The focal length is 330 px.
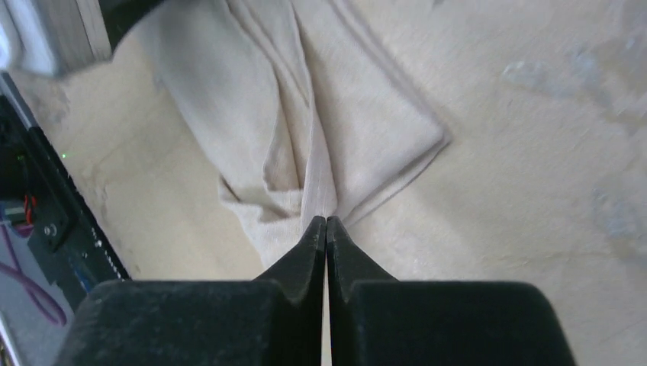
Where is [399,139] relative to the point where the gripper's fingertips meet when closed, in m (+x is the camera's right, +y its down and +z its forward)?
(0.042, -0.044, 0.045)

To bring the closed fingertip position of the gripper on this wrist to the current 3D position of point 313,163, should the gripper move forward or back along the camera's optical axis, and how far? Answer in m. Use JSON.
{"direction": "forward", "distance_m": 0.052}

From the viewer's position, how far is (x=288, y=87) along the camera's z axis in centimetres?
22.4

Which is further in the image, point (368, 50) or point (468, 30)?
point (368, 50)

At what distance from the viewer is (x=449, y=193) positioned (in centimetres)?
18.9

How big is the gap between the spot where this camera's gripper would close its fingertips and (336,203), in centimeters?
6.1

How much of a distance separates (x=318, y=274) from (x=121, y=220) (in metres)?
0.327

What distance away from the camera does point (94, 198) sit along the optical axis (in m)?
0.353

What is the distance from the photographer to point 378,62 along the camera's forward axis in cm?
19.6

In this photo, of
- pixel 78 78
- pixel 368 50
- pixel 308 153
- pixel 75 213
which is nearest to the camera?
pixel 368 50

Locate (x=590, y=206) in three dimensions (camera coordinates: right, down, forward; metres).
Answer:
(0.127, 0.009, 0.159)

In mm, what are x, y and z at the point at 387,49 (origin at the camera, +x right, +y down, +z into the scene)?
(34, -81, 193)

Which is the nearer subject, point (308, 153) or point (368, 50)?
point (368, 50)

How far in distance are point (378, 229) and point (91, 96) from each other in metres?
0.318

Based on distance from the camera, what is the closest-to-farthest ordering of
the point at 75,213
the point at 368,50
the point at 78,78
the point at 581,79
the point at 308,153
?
the point at 581,79 → the point at 368,50 → the point at 308,153 → the point at 78,78 → the point at 75,213

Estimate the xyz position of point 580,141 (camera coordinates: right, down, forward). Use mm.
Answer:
(121, -23, 158)

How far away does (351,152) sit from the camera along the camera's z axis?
0.688 ft

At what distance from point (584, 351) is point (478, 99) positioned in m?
0.142

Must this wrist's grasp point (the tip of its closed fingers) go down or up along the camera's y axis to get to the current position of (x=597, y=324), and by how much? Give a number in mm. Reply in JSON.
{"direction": "down", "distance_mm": 53}

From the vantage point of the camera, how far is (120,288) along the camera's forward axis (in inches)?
1.33

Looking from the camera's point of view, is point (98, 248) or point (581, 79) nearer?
point (581, 79)

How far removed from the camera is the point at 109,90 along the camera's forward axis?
0.316m

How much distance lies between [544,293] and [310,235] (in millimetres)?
139

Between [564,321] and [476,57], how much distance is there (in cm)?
14.6

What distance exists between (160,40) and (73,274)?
296 millimetres

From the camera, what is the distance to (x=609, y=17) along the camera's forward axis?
5.79 inches

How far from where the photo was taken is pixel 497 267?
182mm
